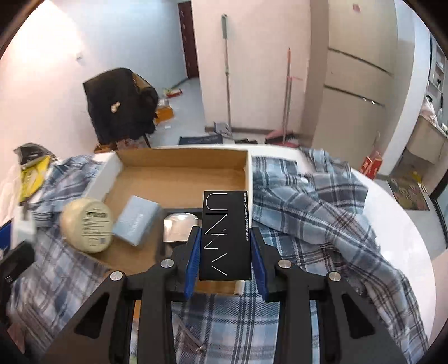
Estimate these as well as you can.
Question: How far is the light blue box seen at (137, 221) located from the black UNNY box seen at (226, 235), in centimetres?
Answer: 13.5 cm or so.

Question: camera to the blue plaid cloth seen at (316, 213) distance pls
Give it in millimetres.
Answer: I'd say 177 mm.

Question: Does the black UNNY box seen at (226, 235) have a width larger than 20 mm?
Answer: Yes

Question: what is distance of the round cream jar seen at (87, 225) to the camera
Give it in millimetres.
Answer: It's 149 mm away.

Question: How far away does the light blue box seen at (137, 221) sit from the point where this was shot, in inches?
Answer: That's 7.6 in.

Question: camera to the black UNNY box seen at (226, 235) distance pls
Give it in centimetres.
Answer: Maybe 11.3 cm.

